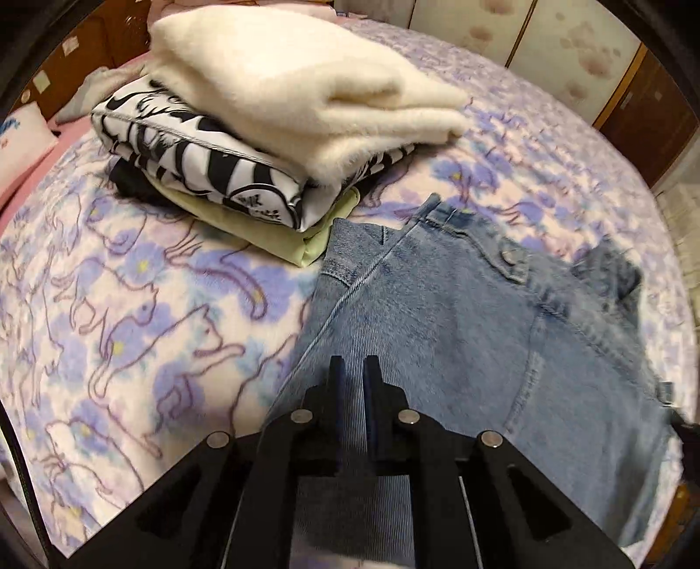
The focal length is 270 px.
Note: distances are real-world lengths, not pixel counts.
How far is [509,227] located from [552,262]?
2.24 inches

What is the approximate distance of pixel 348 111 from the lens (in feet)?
0.412

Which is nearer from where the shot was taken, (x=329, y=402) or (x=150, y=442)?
(x=329, y=402)

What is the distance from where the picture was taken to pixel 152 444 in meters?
0.128

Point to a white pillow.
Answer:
[22, 140]

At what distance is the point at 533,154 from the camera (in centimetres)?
31.0

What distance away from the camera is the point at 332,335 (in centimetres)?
14.0

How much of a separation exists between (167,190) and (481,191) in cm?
30.5

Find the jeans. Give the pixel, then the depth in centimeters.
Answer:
[460, 315], 16.0 centimeters

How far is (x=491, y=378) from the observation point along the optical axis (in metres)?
0.144

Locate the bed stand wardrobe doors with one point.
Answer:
[546,39]

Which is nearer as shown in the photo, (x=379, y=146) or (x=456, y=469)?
(x=456, y=469)

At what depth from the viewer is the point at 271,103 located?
0.107m

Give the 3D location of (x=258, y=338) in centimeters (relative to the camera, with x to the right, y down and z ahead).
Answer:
(-6.2, 2.8, 17.6)

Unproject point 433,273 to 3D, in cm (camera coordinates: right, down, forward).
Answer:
(5.5, -1.5, 16.9)

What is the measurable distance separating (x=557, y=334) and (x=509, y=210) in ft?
0.468

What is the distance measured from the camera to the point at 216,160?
0.143 metres

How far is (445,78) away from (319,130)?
0.557 meters

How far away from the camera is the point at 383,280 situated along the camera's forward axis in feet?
0.523

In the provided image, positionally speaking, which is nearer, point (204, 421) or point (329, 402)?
point (329, 402)
